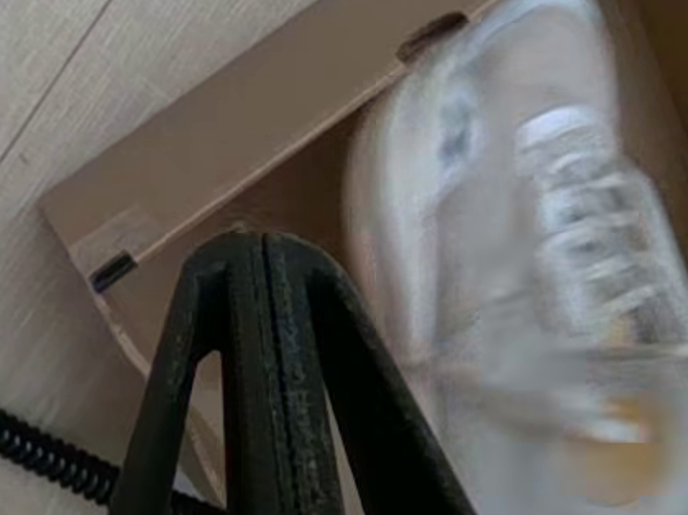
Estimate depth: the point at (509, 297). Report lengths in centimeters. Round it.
I'd estimate 46 cm.
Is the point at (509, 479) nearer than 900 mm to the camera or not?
Yes
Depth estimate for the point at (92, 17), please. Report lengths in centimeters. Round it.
Around 47 cm.
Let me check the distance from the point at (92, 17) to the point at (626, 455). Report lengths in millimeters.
I'd say 288 mm.
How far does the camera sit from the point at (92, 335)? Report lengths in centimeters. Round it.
Somewhere near 51 cm.
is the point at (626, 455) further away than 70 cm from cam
No
